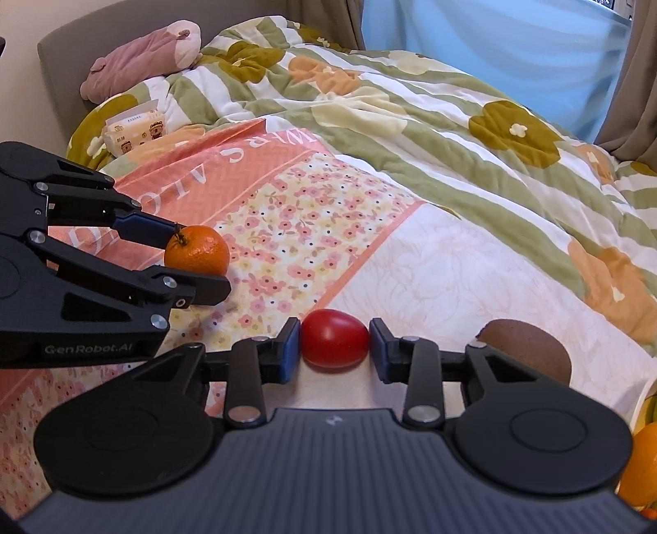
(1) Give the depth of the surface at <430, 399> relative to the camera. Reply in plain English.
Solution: The z-distance from the camera to the surface at <430, 399> is 0.063 meters.
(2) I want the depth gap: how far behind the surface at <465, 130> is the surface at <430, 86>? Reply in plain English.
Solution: Behind the surface at <465, 130>, at a greater camera distance, sits the surface at <430, 86>, by 0.136 meters.
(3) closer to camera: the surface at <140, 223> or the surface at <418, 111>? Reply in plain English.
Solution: The nearer to the camera, of the surface at <140, 223> and the surface at <418, 111>, is the surface at <140, 223>.
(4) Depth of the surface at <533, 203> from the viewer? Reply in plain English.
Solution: The estimated depth of the surface at <533, 203> from the camera is 0.520 meters.
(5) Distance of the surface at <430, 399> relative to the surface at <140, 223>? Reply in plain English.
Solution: The segment joining the surface at <140, 223> and the surface at <430, 399> has a length of 0.161 meters.
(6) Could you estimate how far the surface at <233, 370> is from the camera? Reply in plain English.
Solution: The surface at <233, 370> lies at roughly 0.077 meters from the camera.
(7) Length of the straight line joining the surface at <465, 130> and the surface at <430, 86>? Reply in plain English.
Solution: Measured point to point, the surface at <465, 130> and the surface at <430, 86> are 0.247 meters apart.
